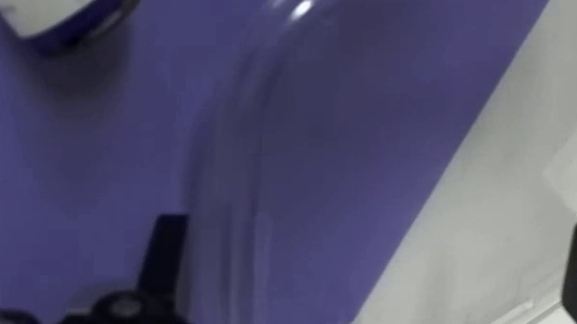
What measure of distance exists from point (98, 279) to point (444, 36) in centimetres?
11.7

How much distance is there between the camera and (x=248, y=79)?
16.9 cm

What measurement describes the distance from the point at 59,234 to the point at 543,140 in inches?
6.49

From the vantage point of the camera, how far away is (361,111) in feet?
0.629

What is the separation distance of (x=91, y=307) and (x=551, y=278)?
199mm

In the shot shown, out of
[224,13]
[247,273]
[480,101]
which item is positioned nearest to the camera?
[224,13]

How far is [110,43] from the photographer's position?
147mm

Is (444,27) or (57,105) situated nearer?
(57,105)

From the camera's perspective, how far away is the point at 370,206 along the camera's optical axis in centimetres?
20.2

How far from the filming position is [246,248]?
180 millimetres

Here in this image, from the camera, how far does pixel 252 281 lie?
184 millimetres

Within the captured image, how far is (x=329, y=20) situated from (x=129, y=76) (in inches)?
2.18

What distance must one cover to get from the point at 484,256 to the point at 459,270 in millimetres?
12

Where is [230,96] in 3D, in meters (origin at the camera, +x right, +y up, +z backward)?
(-0.014, 0.016, -0.167)

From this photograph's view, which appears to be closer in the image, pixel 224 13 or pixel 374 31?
pixel 224 13

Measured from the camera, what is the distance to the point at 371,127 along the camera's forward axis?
0.196 m

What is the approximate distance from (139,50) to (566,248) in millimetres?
185

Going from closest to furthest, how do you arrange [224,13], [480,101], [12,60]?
[12,60] < [224,13] < [480,101]

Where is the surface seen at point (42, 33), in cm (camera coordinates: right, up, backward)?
(-4.3, 2.2, -11.9)

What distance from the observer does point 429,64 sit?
202 mm

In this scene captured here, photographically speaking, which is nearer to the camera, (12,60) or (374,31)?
(12,60)

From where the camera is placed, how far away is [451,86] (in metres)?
0.210

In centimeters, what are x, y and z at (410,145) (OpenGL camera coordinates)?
(3.5, 0.5, -20.6)
